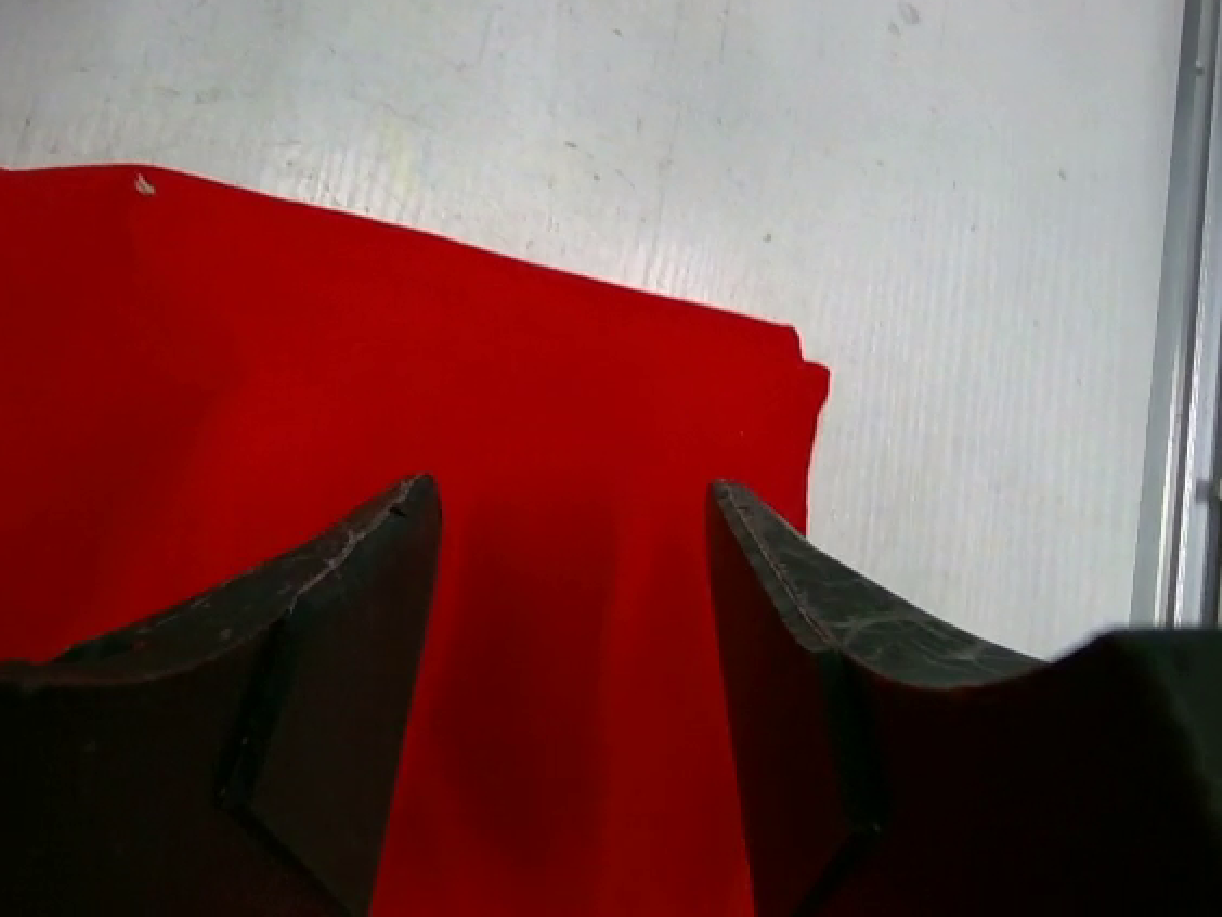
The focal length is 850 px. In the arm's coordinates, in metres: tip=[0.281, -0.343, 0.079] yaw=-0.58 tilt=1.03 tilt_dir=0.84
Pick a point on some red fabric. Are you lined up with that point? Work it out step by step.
Red fabric: pixel (178, 365)
Spot straight below the gripper: (526, 503)
Gap right in the image ≈ -0.074 m
Gap up in the image ≈ 0.028 m
Image right, in the arm's axes = (cos(yaw), sin(yaw)) = (cos(-0.58), sin(-0.58)) = (0.836, -0.548)
Image up, in the arm's axes = (-sin(yaw), cos(yaw)) = (0.548, 0.836)
Move = gap right × image right + gap up × image up = -0.074 × (0.836, -0.548) + 0.028 × (0.548, 0.836) = (-0.047, 0.064) m
Goal = tip + move = (0.281, -0.343) + (-0.047, 0.064) = (0.234, -0.279) m
Distance to move = √((-0.047)² + 0.064²) = 0.079 m
Lined up (within 0.02 m)? 0.079 ≥ 0.02, so no
